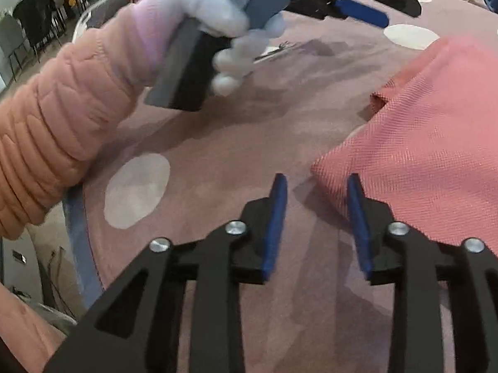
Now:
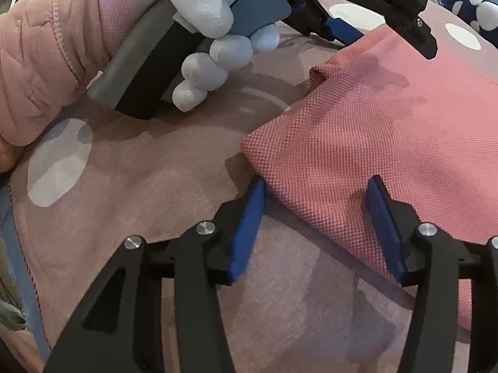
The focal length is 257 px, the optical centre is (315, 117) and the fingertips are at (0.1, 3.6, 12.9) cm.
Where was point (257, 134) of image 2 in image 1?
[327, 158]
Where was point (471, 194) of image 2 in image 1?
out of view
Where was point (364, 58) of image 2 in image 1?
[418, 80]
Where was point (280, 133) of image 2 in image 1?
[345, 157]
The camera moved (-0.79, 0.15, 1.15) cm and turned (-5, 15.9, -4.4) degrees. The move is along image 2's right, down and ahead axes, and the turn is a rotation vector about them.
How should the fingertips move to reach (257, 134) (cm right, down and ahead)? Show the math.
In image 1: (327, 158)
Lens distortion: too large to triangulate
Depth by eye ≈ 12.4 cm
Right of the camera = (x − centre x) × depth ÷ focal length = (257 − 315) × 12.4 ÷ 257 = -2.8 cm
Down from the camera = (y − centre y) × depth ÷ focal length = (134 − 117) × 12.4 ÷ 257 = 0.8 cm
Offset = (right, down, depth) − fingertips = (-2.8, 0.8, 12.4) − (0.1, 3.6, 12.9) = (-2.9, -2.8, -0.5) cm
Between the fingers? no
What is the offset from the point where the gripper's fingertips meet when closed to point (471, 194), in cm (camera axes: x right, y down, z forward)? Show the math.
In image 1: out of view, so can't triangulate
Depth by eye ≈ 13.3 cm
Right of the camera ≈ 9.7 cm
Down from the camera ≈ 4.9 cm
Offset = (right, down, depth) − fingertips = (9.7, 4.9, 13.3) − (0.1, 3.6, 12.9) = (9.6, 1.3, 0.4) cm
Between the fingers? no
